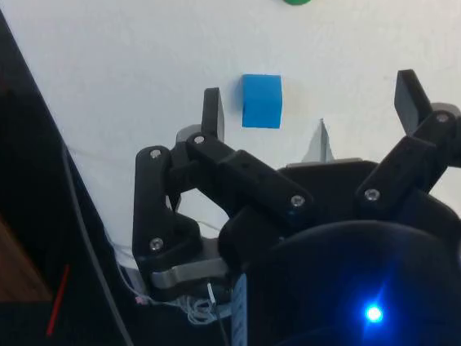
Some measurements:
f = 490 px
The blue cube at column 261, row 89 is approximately 1.8 in in width.
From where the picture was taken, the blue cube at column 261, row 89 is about 24.3 in away.
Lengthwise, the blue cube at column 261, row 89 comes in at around 2.6 in.
